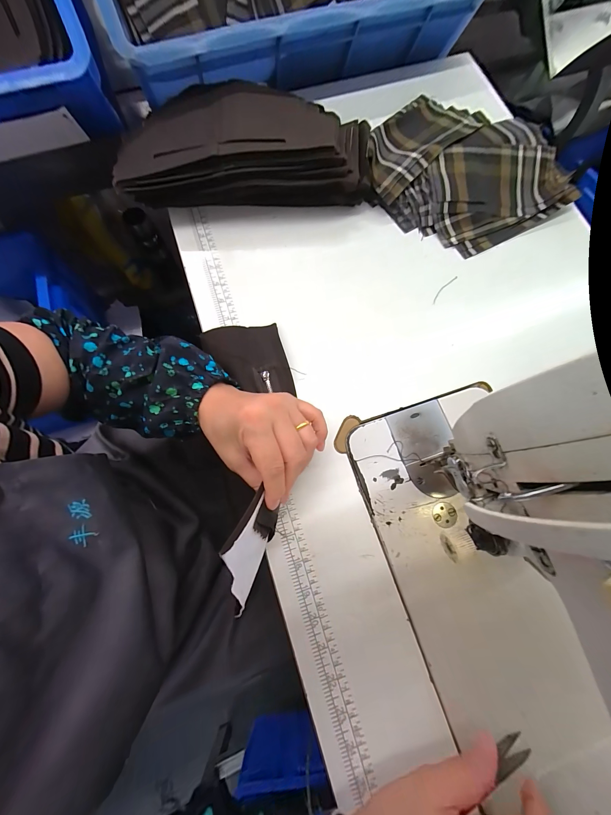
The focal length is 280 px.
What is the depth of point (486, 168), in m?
0.36
